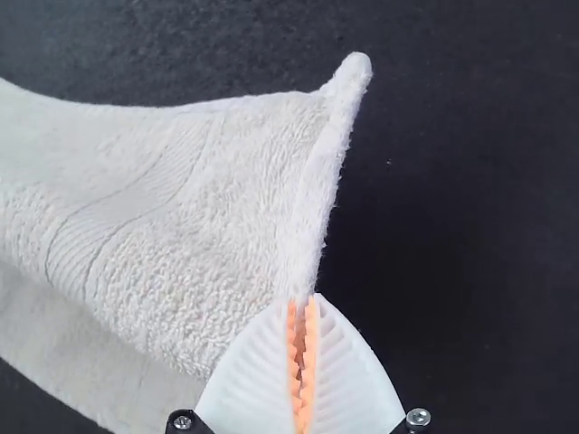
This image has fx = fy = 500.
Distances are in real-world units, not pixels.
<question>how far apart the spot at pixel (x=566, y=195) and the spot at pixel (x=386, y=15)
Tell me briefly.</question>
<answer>That's roughly 11.9 cm.</answer>
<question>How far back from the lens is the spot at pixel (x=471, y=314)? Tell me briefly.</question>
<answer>Looks like 18.3 cm.</answer>
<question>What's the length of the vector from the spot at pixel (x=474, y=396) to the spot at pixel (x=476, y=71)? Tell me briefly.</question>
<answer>Best guess: 14.1 cm.</answer>
